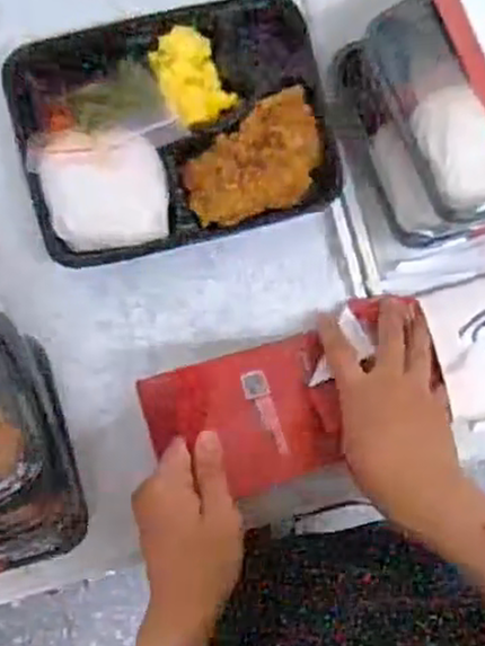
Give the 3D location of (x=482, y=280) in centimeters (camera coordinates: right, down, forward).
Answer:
(19.3, -3.3, 67.0)

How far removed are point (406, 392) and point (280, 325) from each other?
0.401 feet

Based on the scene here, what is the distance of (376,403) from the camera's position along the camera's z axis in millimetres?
608

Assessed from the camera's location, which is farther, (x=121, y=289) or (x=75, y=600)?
(x=75, y=600)

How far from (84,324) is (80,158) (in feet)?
0.41

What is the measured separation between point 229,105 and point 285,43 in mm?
63

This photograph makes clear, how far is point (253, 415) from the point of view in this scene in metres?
0.61

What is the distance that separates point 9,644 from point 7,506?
1027mm

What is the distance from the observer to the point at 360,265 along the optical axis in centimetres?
67.4

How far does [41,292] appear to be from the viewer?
64.8 cm

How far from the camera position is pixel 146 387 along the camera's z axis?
63.6 centimetres

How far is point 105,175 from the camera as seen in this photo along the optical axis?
2.058 feet

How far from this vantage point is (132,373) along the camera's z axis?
0.66 m

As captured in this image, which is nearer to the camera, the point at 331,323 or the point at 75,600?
the point at 331,323

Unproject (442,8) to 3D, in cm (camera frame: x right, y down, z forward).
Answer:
(14.2, -22.0, 61.6)

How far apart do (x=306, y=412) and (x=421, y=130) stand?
8.67 inches

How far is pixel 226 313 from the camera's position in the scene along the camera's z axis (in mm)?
667

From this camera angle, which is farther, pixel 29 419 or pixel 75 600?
pixel 75 600

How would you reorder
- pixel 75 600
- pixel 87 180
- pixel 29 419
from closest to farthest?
pixel 29 419, pixel 87 180, pixel 75 600

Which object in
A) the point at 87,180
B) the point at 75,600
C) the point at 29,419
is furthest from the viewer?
the point at 75,600

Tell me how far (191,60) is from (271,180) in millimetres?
119

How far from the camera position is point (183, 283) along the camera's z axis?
0.66m

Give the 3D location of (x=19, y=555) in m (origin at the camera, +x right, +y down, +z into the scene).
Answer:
(-0.157, 0.163, 0.566)
